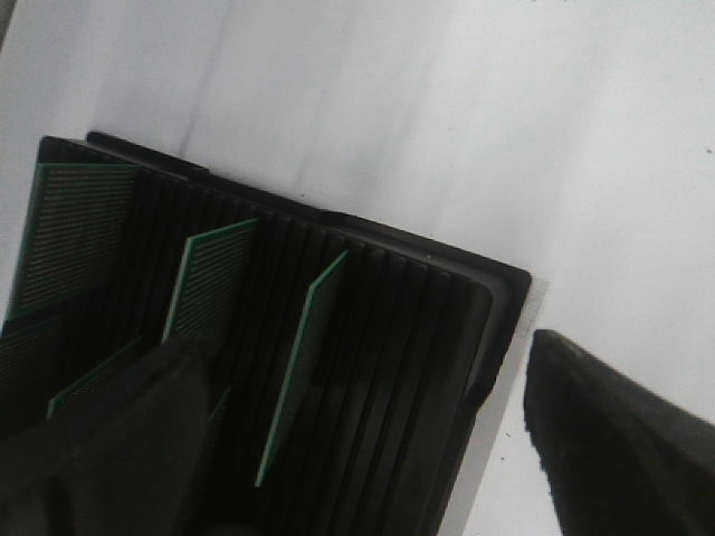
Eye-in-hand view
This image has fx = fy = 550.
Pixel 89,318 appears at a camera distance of 28 cm.
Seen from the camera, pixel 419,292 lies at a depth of 21 cm.
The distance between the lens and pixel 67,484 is 7 cm.
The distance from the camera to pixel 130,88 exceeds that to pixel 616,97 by 11 cm.
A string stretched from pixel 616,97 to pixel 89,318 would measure 26 cm.
